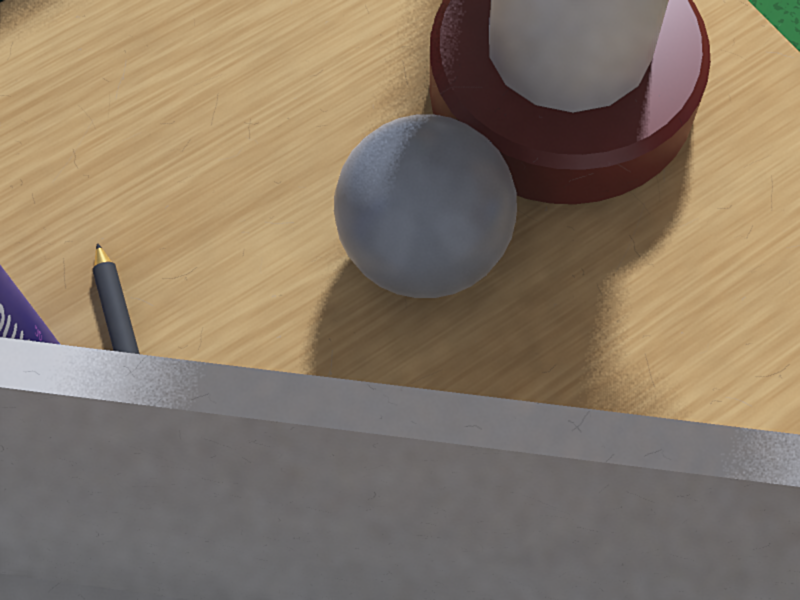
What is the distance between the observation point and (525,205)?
479 millimetres

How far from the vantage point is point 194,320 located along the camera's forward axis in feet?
1.516

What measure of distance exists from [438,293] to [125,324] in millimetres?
119

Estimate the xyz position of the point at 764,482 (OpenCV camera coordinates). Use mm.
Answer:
(62, 31, 207)

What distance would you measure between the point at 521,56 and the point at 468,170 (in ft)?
0.178

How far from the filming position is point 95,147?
1.623 feet

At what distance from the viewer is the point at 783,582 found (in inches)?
10.70

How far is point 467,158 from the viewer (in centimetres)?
41.5

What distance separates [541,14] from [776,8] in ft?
3.643

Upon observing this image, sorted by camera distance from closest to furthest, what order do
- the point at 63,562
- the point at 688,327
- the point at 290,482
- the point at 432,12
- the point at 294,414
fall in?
the point at 294,414
the point at 290,482
the point at 63,562
the point at 688,327
the point at 432,12

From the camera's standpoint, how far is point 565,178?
45.6 cm

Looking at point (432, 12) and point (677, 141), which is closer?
point (677, 141)

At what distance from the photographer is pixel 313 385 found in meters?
0.216

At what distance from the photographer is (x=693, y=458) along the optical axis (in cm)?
20.9

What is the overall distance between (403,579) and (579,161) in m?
0.186

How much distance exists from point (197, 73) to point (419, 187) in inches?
5.79

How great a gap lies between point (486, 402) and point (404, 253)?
0.669 ft

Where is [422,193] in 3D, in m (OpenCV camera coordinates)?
(0.008, -0.036, 0.408)

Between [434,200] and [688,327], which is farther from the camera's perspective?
[688,327]

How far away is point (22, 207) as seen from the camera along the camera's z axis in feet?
1.589

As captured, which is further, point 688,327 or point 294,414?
point 688,327

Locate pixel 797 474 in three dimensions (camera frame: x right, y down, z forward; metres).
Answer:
(0.068, 0.030, 0.207)

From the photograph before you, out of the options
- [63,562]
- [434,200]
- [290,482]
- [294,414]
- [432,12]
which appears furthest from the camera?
[432,12]
